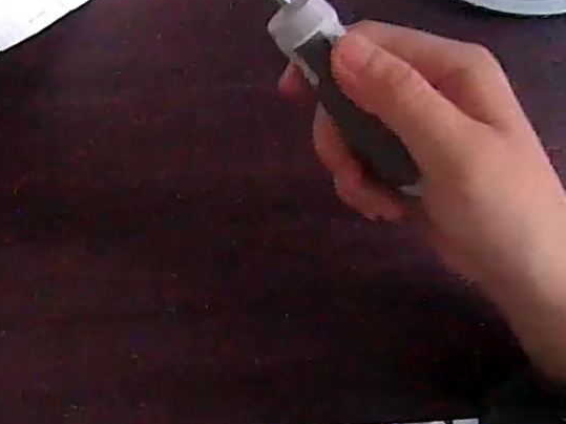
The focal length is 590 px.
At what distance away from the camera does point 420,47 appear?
0.22 metres

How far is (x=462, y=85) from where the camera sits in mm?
210

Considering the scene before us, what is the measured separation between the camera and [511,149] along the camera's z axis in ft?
0.67

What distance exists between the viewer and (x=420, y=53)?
0.22m

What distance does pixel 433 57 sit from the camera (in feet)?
0.71

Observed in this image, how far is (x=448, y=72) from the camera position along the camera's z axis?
212mm

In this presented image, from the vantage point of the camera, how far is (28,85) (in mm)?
334

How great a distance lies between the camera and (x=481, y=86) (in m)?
0.21

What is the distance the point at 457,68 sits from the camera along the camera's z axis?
0.21 metres
